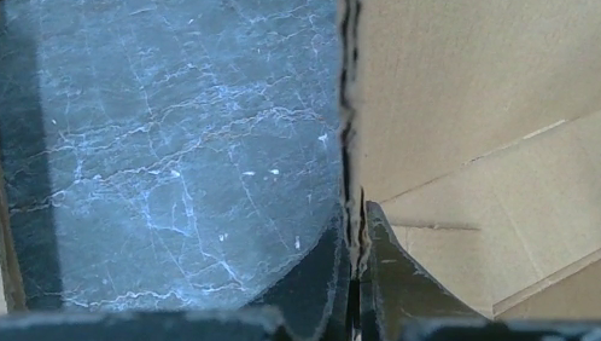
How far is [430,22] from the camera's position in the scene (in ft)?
0.44

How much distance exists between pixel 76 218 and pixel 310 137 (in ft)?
0.33

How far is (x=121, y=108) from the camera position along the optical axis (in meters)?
0.23

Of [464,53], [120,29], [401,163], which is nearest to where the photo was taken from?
[464,53]

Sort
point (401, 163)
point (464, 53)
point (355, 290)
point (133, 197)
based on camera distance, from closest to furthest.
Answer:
point (355, 290) < point (464, 53) < point (401, 163) < point (133, 197)

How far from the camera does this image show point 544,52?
17.1 centimetres

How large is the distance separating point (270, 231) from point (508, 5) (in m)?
0.13

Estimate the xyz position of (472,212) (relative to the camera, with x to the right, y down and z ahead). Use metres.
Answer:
(0.076, 0.018, 0.225)

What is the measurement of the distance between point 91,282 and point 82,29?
0.362 feet

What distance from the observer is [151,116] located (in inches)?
9.10

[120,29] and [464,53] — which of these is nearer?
[464,53]

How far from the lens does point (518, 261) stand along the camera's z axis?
0.22 meters

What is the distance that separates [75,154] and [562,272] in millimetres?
213

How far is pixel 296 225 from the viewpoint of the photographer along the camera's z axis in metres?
0.22

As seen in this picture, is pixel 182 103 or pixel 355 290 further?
pixel 182 103

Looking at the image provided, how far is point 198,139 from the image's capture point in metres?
0.23

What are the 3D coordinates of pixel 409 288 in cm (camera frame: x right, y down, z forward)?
(1.8, 2.0, 8.6)

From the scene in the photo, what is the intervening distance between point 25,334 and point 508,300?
0.696ft

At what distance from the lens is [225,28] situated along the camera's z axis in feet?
0.81

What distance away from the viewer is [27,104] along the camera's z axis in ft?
0.76

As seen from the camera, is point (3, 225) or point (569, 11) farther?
point (3, 225)

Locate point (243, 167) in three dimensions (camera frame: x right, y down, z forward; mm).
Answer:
(-24, -1, 227)

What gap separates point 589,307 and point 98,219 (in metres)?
0.20
